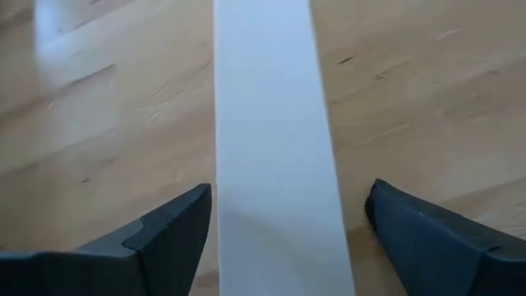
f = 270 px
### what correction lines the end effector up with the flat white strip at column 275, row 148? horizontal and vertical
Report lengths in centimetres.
Just 0.6 centimetres left and 2.0 centimetres up.

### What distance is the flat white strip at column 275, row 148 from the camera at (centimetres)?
Estimated at 10.6 centimetres.

